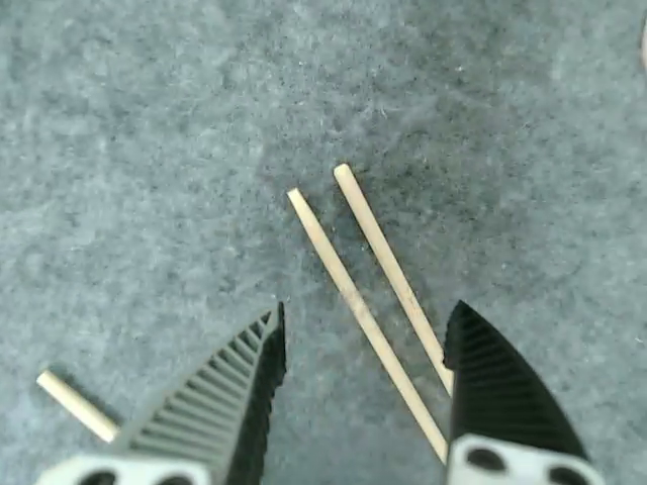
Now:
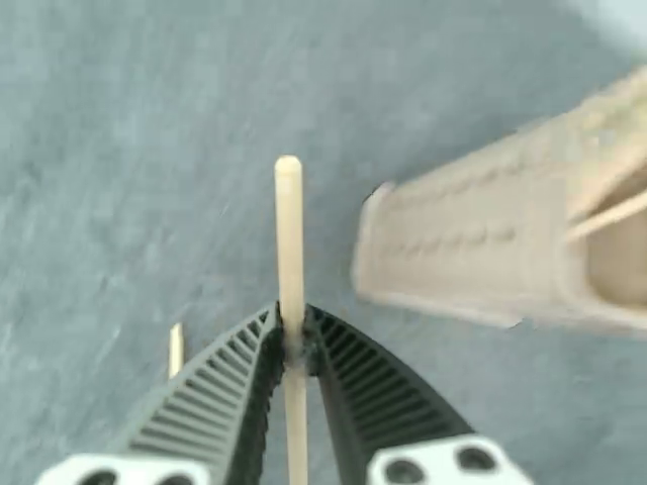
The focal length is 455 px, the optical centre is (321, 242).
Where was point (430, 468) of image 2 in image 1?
on the gripper
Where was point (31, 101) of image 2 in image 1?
out of view
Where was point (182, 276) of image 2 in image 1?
[349, 61]
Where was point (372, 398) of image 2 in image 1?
on the gripper
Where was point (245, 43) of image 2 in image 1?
out of view
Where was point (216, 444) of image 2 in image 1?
on the gripper
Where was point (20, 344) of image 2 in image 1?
[125, 175]
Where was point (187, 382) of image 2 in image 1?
on the gripper
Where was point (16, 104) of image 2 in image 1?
out of view
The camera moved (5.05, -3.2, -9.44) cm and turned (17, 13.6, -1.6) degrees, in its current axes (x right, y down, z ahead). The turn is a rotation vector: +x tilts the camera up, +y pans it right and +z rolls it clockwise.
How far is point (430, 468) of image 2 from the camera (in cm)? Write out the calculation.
Same point in image 1: it moves with the camera, so can't triangulate
Estimated depth ≈ 7.0 cm
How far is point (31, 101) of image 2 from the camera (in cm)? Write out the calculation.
Same point in image 1: out of view, so can't triangulate
Estimated depth ≈ 23.3 cm
